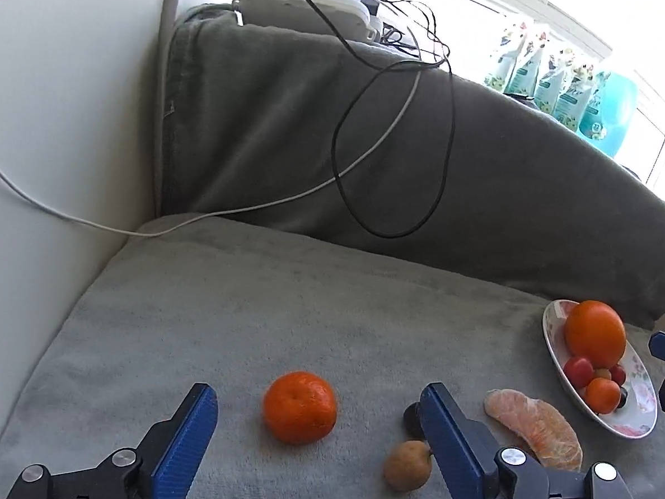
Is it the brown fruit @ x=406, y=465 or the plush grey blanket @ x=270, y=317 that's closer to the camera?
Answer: The brown fruit.
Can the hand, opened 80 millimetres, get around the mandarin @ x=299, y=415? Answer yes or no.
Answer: Yes.
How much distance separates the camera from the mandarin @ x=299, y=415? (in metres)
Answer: 0.169 metres.
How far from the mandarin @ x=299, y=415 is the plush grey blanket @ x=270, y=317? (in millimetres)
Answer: 95 millimetres.
